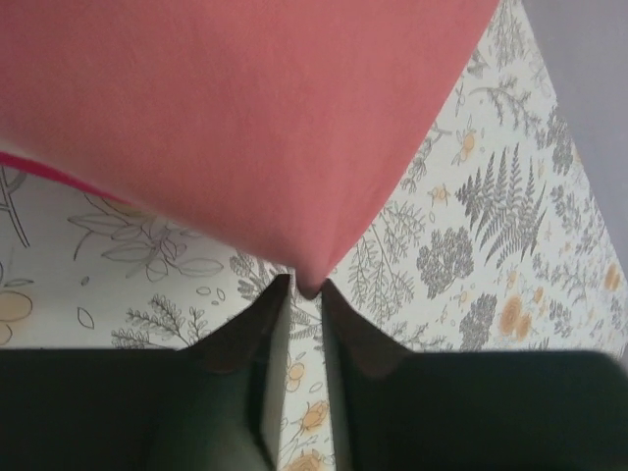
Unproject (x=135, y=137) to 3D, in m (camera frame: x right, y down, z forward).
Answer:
(-0.046, -0.027, 0.104)

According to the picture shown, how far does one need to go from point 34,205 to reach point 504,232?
12.86 inches

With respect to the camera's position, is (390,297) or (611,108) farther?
(611,108)

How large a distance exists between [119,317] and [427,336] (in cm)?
21.7

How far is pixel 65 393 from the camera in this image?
0.032m

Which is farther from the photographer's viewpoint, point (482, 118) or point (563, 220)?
point (563, 220)

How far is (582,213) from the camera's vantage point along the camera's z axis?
42.6cm

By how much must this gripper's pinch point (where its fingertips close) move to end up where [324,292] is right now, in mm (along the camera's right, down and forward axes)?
(7, -1, -24)

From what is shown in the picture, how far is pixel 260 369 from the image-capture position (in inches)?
2.87

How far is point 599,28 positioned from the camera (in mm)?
284

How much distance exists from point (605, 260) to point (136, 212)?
1.964 ft

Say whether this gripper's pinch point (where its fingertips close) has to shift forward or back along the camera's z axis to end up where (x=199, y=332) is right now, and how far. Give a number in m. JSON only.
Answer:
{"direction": "forward", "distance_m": 0.026}

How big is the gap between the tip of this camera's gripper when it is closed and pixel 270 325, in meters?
0.055

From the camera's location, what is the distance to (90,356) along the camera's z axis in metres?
0.034

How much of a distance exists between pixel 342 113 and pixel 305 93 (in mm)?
16

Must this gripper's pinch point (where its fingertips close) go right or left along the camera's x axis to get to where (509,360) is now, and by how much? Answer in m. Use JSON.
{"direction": "right", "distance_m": 0.019}

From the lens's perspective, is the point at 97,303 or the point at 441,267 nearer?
the point at 97,303

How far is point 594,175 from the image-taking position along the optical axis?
16.45 inches

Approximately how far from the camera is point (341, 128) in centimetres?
13.3

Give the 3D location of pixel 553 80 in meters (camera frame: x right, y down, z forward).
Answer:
(0.212, -0.135, 0.325)

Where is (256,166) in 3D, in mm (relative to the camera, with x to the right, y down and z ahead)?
(-16, -23, 122)

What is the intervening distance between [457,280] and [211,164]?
23.8cm

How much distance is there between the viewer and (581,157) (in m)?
0.388

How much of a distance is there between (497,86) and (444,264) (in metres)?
0.133

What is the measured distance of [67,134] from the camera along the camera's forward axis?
0.316 feet

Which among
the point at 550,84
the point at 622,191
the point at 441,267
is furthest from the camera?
the point at 622,191

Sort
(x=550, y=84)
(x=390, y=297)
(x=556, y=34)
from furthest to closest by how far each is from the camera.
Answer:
(x=550, y=84), (x=556, y=34), (x=390, y=297)
